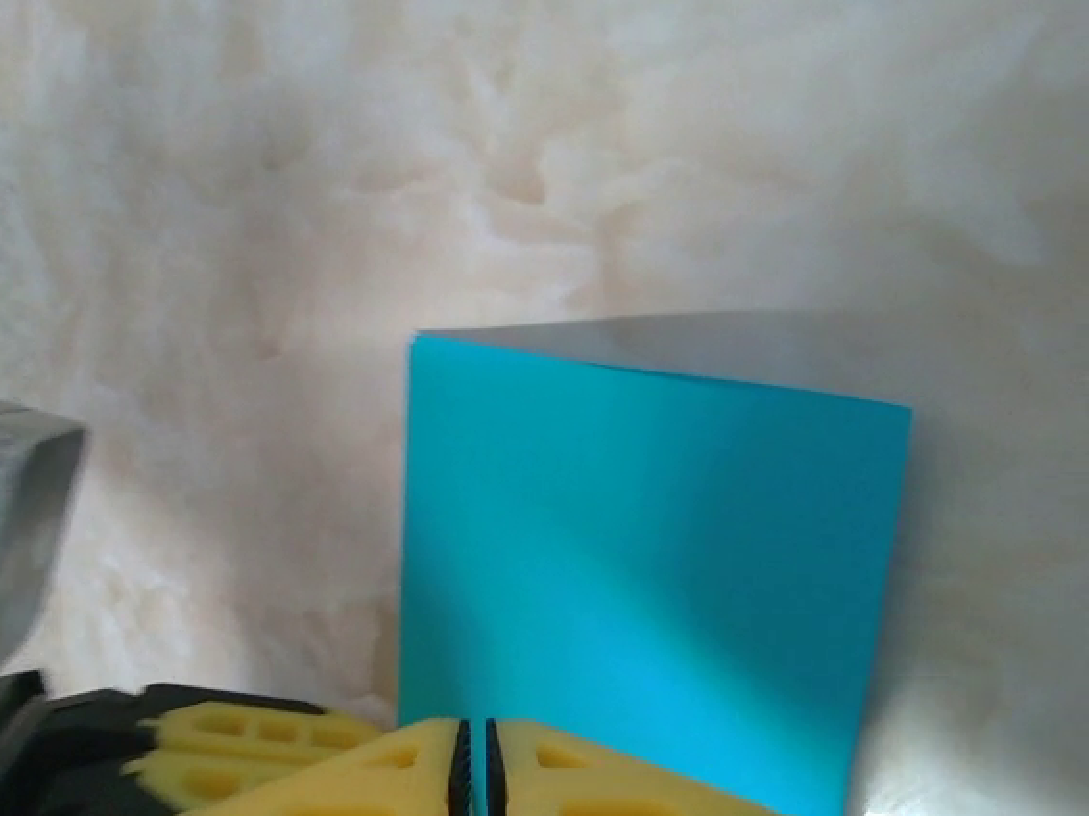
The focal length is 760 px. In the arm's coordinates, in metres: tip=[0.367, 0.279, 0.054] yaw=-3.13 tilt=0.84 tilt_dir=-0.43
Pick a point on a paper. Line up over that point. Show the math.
Paper: pixel (648, 576)
Where the gripper would land: (641, 672)
Gap right in the image ~ 0.001 m
Gap up in the image ~ 0.016 m
Image right, in the arm's axes = (cos(yaw), sin(yaw)) = (cos(-3.13), sin(-3.13)) = (-1.000, -0.012)
Image up, in the arm's axes = (-sin(yaw), cos(yaw)) = (0.012, -1.000)
Move = gap right * image right + gap up * image up = 0.001 * (-1.000, -0.012) + 0.016 * (0.012, -1.000) = (-0.001, -0.016) m
Target = tip + move = (0.367, 0.279) + (-0.001, -0.016) = (0.366, 0.263) m
Distance to move = sqrt((-0.001)**2 + (-0.016)**2) = 0.016 m
Already lined up (within 0.02 m)? 0.016 < 0.02, so yes
